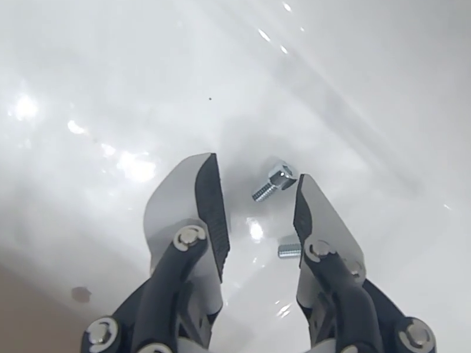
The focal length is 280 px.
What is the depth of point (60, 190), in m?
0.139
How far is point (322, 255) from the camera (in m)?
0.086
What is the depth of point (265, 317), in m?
0.169
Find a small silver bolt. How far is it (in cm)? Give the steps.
Position in the image: (281, 176)
Edge pixels: (252, 197), (293, 168)
Apparent size = √((293 − 252)² + (197 − 168)²) = 50 px
True size ≈ 2.4 cm
Depth = focal length × true size ÷ apparent size = 280 × 2.4 ÷ 50 = 13.4 cm
